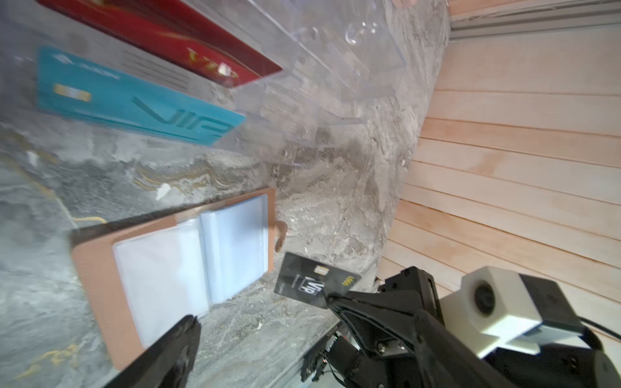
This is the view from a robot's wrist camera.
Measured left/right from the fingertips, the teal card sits ten centimetres left.
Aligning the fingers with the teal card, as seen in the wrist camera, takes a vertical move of eight centimetres up.
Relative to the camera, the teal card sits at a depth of ten centimetres.
